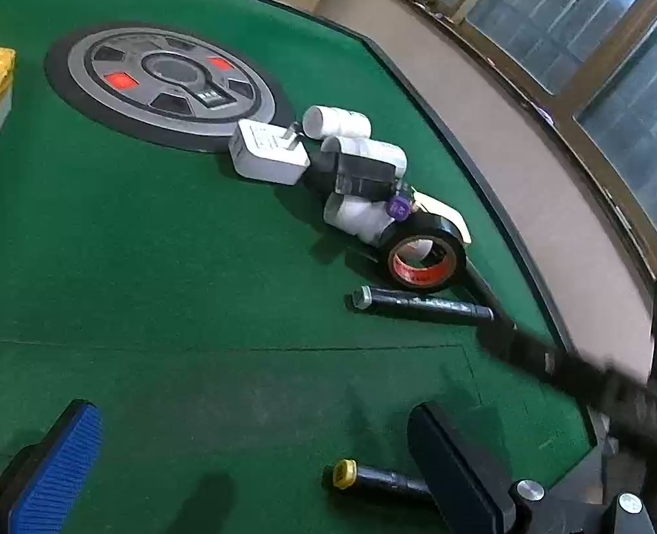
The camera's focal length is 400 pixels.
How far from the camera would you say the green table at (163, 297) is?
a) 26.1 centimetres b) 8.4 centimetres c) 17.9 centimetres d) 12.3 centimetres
c
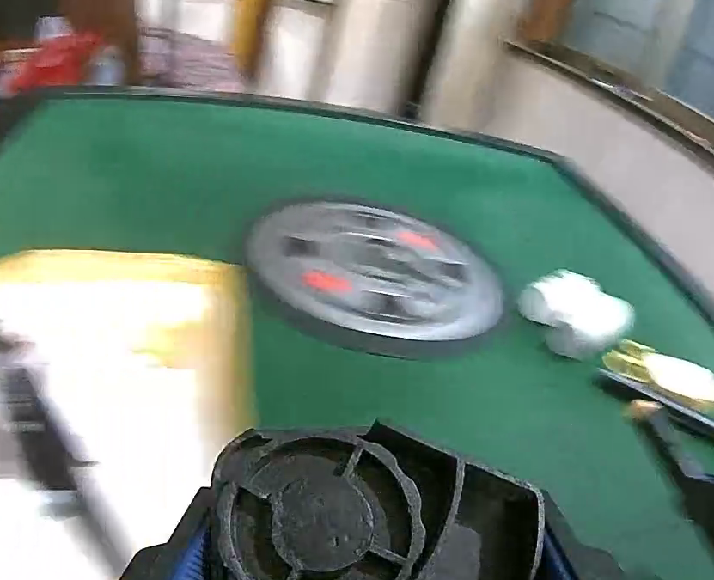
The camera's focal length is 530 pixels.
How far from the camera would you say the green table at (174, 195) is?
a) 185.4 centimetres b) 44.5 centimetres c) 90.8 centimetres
b
